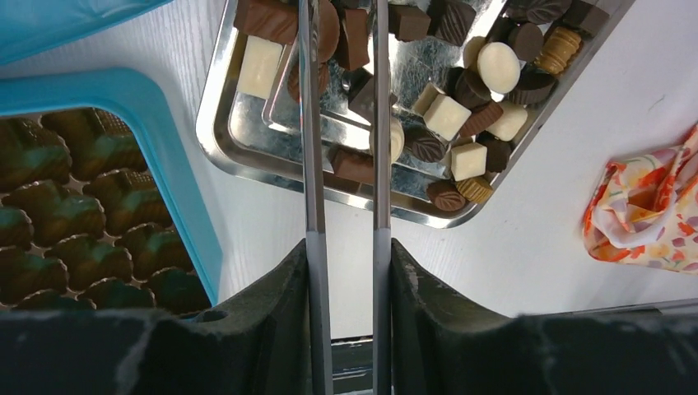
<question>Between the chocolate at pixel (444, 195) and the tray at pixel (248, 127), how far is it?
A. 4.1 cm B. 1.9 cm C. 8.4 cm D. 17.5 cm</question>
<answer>D</answer>
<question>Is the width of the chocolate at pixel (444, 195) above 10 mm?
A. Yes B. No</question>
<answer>A</answer>
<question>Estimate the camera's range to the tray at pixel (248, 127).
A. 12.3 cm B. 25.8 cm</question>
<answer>B</answer>
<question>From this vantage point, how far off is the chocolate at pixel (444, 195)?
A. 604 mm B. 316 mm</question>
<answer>B</answer>
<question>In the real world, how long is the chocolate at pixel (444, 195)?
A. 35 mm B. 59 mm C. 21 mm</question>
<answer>A</answer>
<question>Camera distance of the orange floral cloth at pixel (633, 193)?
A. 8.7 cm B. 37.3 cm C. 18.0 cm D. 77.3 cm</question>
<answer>B</answer>
